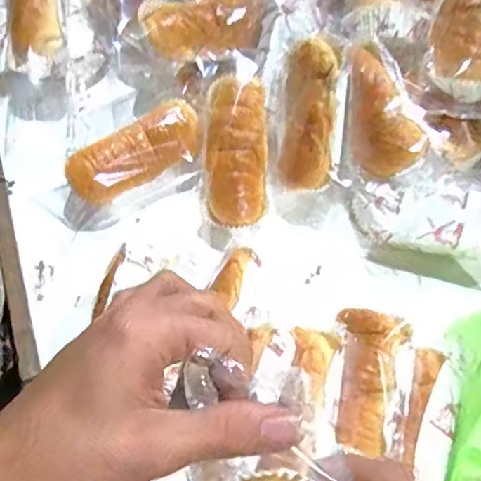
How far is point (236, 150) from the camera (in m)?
0.516
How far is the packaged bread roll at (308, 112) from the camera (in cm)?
53.3
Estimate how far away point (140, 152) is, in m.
0.523
